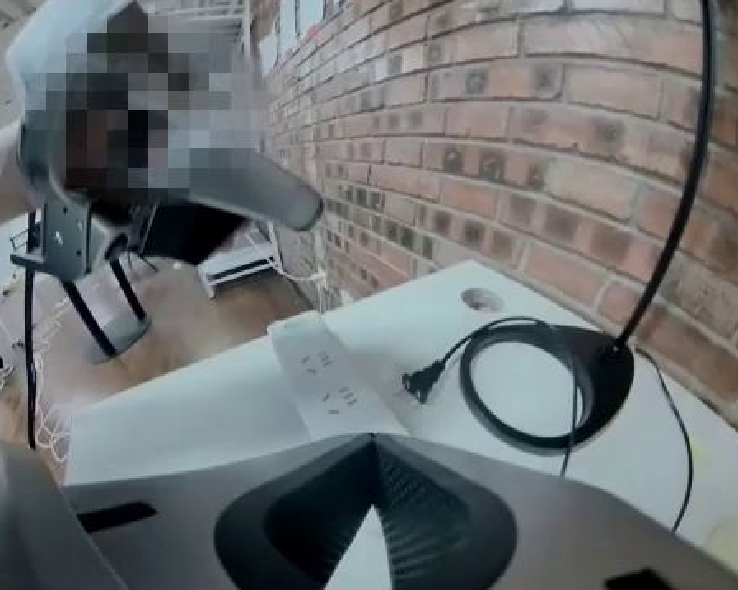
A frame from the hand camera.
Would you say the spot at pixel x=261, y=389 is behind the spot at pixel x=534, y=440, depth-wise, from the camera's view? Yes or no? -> yes
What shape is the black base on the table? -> It is an open ring that tapers to a solid end, like a teardrop.
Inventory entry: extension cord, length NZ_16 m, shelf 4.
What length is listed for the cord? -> NZ_16 m
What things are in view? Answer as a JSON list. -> ["white table", "power strip", "black plug and cord", "black ring-shaped base with a pole", "brick wall", "wooden floor", "gripper"]
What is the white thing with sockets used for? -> Powering several electrical devices
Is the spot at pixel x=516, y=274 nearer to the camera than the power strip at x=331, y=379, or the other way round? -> the power strip at x=331, y=379
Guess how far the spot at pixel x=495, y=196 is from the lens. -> 34 centimetres
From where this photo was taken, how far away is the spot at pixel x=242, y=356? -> 24 centimetres
